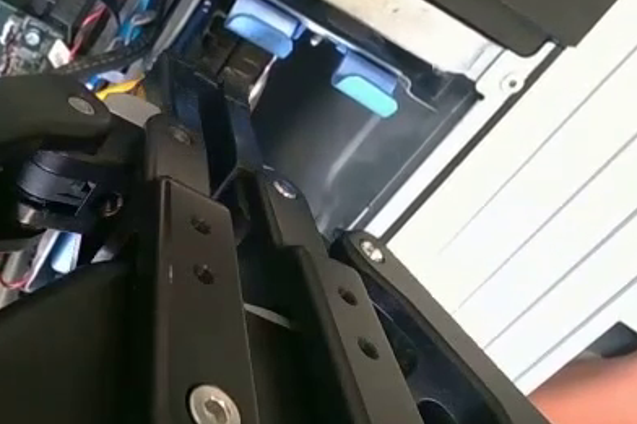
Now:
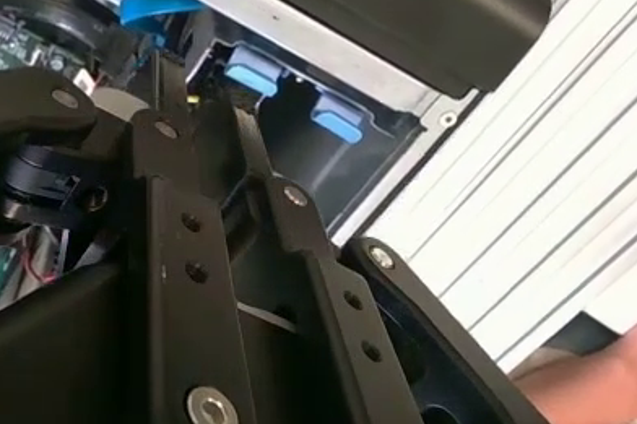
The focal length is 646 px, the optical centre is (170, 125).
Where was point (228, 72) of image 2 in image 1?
[229, 24]
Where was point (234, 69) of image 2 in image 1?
[238, 20]
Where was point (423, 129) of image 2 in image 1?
[479, 97]
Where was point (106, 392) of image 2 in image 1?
on the gripper
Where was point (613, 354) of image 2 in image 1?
out of view
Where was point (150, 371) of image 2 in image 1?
on the gripper
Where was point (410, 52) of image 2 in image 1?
out of view
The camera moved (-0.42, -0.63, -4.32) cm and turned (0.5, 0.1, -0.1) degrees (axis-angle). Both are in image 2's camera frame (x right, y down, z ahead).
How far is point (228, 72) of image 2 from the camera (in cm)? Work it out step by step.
Match in image 1: (229, 24)
Lens distortion: small
Without the rotation = (229, 24) rotated by (-0.5, -0.1, 0.1) degrees = (228, 30)
Shift in y = 30 − 72 = -42 px
Pixels from centre = 30 − 125 = -95 px
Depth = (focal length × move down − pixels from centre × move ahead) / shift = (646 × (-0.63) − (-95) × (-4.32)) / (-42) = (-406.98 − 410.4) / (-42) = -817.38 / (-42) = 19.5 cm
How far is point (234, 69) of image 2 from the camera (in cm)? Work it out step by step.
Match in image 1: (238, 20)
Lens distortion: small
Without the rotation = (238, 20) rotated by (-0.5, -0.1, 0.1) degrees = (237, 26)
Shift in y = 26 − 69 = -43 px
Pixels from centre = 26 − 125 = -99 px
Depth = (focal length × move down − pixels from centre × move ahead) / shift = (646 × (-0.63) − (-99) × (-4.32)) / (-43) = (-406.98 − 427.68) / (-43) = -834.66 / (-43) = 19.4 cm
